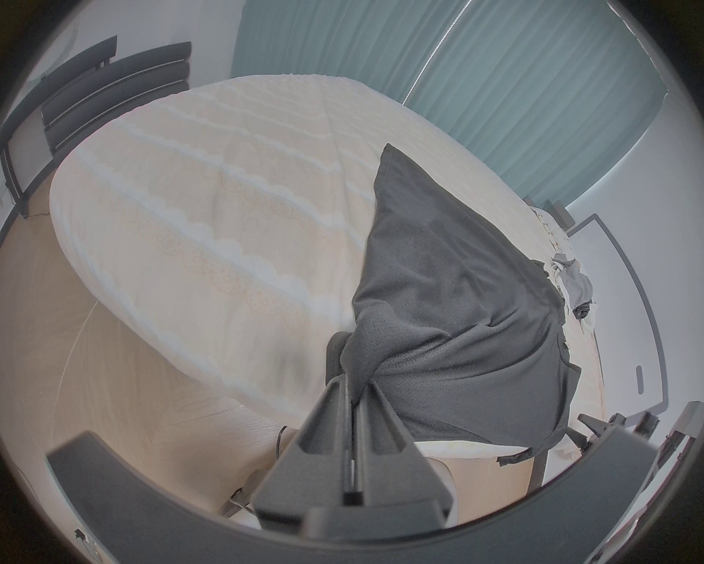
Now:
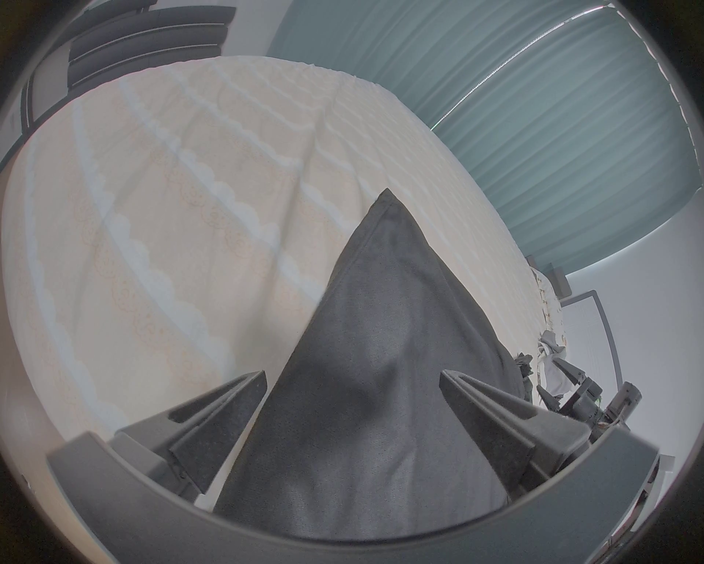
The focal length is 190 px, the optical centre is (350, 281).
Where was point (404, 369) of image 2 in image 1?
[438, 236]
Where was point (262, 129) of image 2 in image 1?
[294, 121]
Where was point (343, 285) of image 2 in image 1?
[384, 191]
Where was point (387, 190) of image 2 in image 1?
[388, 143]
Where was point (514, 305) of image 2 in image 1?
[517, 227]
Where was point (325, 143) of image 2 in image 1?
[336, 125]
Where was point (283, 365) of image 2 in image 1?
[367, 228]
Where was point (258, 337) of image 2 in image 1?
[349, 213]
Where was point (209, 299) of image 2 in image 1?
[314, 198]
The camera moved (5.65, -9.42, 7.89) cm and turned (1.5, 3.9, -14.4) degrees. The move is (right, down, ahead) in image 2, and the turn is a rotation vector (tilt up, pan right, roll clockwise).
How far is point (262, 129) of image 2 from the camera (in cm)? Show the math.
In image 1: (294, 121)
Lens distortion: too large to triangulate
Depth by eye ≈ 16.3 cm
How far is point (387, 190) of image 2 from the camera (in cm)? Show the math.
In image 1: (388, 143)
Lens distortion: too large to triangulate
Depth by eye ≈ 21.4 cm
